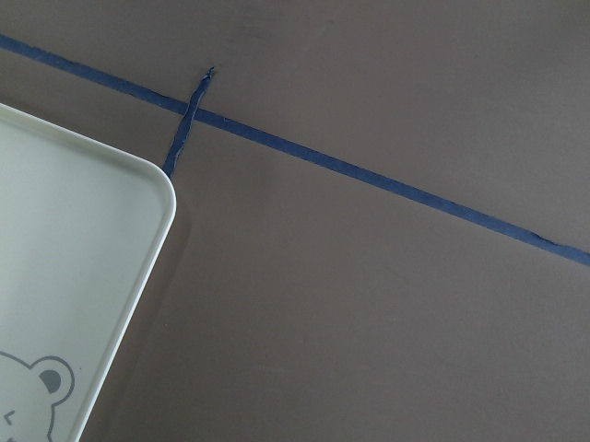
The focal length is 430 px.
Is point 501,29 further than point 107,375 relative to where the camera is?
Yes

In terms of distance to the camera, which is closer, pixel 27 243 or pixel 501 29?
pixel 27 243

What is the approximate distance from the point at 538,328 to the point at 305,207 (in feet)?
0.674

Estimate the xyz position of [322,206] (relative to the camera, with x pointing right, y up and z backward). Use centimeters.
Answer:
(2.1, 1.3, -33.3)

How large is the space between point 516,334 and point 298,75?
26.6 centimetres

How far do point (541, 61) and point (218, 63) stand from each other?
0.266 meters

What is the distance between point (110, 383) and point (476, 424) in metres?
0.275

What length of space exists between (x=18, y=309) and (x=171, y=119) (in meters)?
0.179

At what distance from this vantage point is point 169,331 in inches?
12.51

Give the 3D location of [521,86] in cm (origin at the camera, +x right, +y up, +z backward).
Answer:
(18.6, 11.3, -35.2)

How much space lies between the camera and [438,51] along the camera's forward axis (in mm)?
350

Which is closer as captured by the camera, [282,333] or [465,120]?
[282,333]

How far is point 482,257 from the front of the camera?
33.7 centimetres

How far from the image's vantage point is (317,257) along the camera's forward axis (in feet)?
1.081

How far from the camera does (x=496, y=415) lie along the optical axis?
326 mm

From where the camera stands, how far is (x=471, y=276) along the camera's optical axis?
33.5cm

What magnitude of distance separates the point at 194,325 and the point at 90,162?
0.145 m

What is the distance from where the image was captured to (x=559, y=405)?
33.0 centimetres

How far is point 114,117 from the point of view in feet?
1.080

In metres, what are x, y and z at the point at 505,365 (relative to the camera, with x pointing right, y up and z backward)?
(0.162, -0.109, -0.330)

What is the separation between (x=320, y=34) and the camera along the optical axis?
0.345 m
